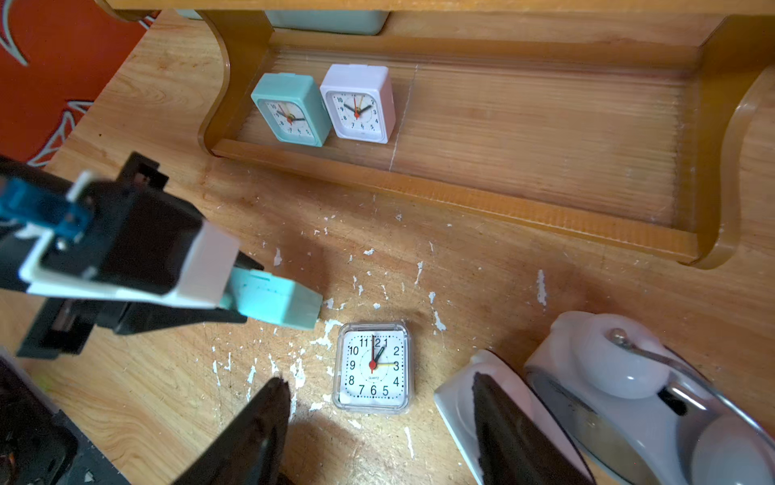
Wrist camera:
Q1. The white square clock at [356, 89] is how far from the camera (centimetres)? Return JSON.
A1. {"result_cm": 24.2}

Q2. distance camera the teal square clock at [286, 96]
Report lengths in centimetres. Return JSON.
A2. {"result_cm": 25.6}

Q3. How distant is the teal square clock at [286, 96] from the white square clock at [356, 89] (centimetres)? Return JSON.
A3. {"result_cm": 6.8}

